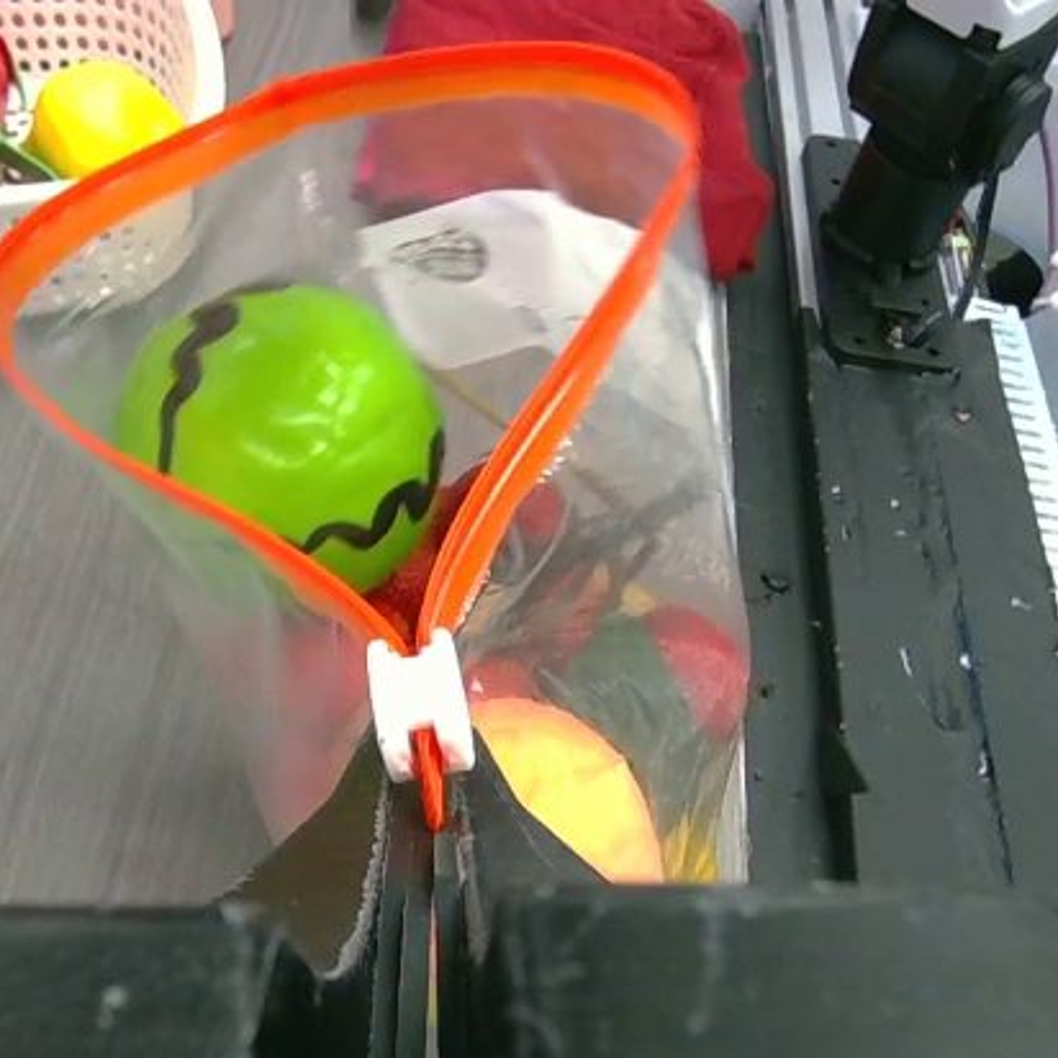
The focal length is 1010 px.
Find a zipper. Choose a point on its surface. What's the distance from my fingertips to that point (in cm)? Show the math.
Where the fingertips would meet: pixel (429, 746), depth ≈ 14.9 cm
Zipper: pixel (419, 704), depth ≈ 11.1 cm
Forward = object depth - fingertip depth = 11.1 - 14.9 = -3.8 cm
Right of the fingertips ≈ 0.0 cm
Down from the fingertips ≈ -0.9 cm
Straight-line distance = sqrt(forward^2 + right^2 + down^2) = sqrt((-3.8)^2 + 0.0^2 + (-0.9)^2) = 3.9 cm
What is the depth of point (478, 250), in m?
0.25
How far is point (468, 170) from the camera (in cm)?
23.8
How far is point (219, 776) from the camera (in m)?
0.38
